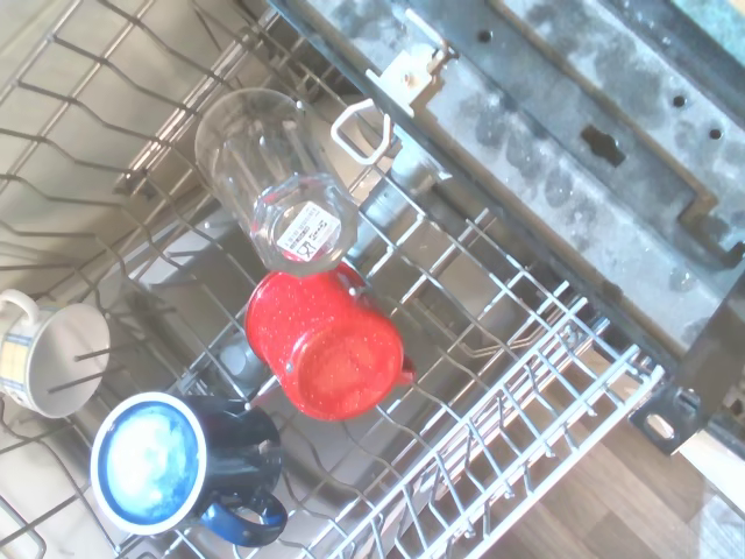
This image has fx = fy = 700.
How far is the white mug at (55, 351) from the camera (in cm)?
50.9
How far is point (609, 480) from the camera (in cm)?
108.5
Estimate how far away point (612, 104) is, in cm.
28.6
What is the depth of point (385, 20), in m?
0.300
